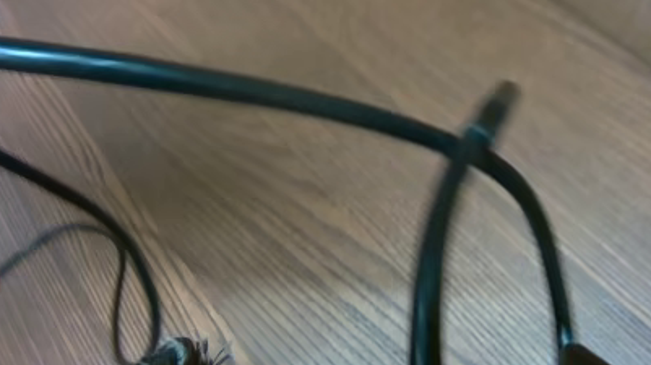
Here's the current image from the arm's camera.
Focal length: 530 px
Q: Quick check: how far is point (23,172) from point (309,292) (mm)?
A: 289 mm
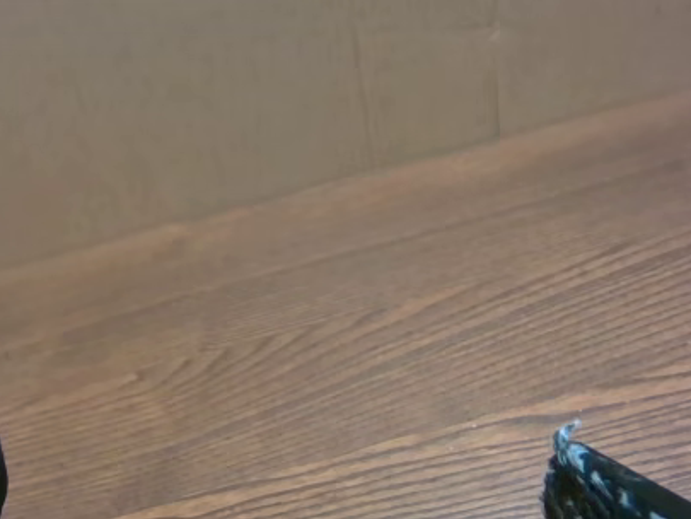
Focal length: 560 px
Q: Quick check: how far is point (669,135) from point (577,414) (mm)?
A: 388 mm
